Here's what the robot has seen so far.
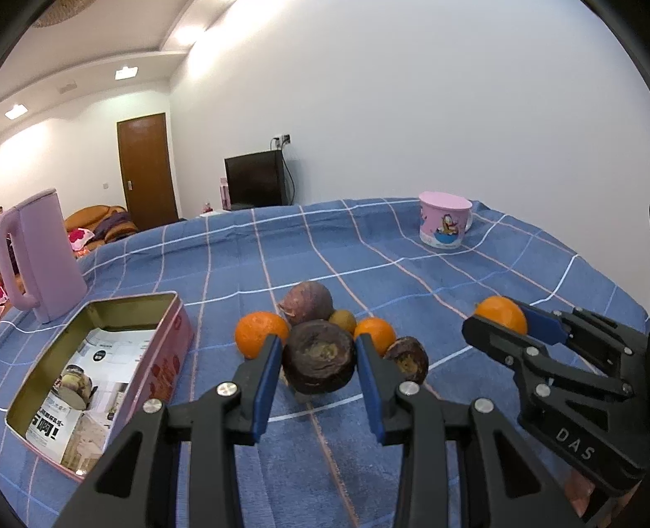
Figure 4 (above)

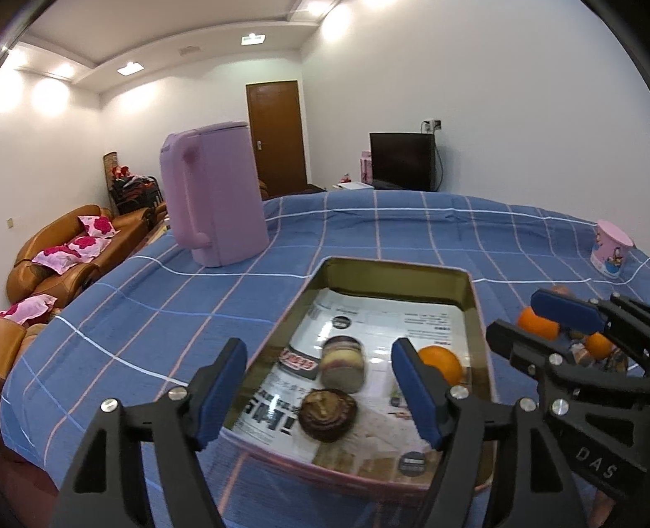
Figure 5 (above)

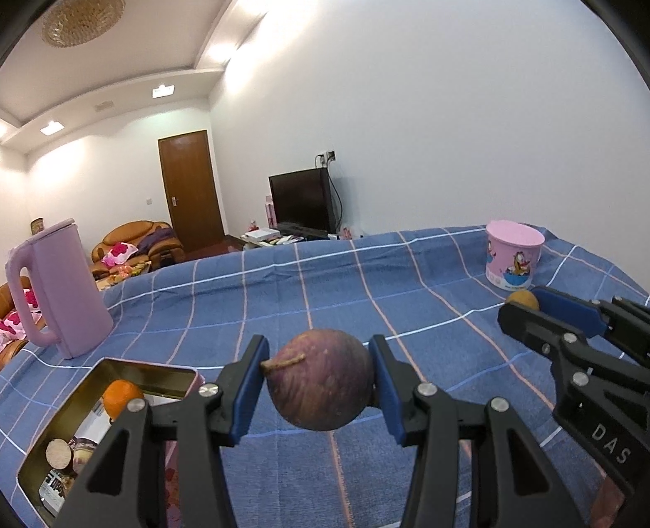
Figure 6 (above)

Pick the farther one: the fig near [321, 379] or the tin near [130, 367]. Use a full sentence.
For the fig near [321, 379] versus the tin near [130, 367], the deeper object is the tin.
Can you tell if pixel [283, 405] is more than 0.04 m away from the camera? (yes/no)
yes
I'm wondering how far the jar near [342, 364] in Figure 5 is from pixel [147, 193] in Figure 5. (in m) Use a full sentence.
A string stretched from pixel [147, 193] in Figure 5 to the jar near [342, 364] in Figure 5 would measure 3.979 m.
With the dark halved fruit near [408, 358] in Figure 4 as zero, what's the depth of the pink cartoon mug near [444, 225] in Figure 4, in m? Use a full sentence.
The camera's distance to the pink cartoon mug near [444, 225] in Figure 4 is greater than its distance to the dark halved fruit near [408, 358] in Figure 4 by 0.232 m.
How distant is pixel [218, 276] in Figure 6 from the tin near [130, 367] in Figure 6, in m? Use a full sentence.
In the real scene, the tin near [130, 367] in Figure 6 and pixel [218, 276] in Figure 6 are separated by 0.215 m, point to point.
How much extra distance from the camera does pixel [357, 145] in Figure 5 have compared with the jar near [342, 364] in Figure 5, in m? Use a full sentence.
The extra depth of pixel [357, 145] in Figure 5 over the jar near [342, 364] in Figure 5 is 2.419 m.
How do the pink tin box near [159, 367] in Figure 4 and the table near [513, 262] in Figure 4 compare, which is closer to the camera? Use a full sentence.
Looking at the pink tin box near [159, 367] in Figure 4 and the table near [513, 262] in Figure 4, the camera sits closer to the pink tin box.
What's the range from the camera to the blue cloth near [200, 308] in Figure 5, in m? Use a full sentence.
The distance between the lens and the blue cloth near [200, 308] in Figure 5 is 0.267 m.
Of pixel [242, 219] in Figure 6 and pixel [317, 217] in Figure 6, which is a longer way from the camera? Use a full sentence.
Depth comparison of pixel [242, 219] in Figure 6 and pixel [317, 217] in Figure 6: the farther is pixel [242, 219] in Figure 6.
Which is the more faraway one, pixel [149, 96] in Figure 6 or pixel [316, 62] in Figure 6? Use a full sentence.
In terms of distance to the camera, between pixel [149, 96] in Figure 6 and pixel [316, 62] in Figure 6 the larger belongs to pixel [149, 96] in Figure 6.
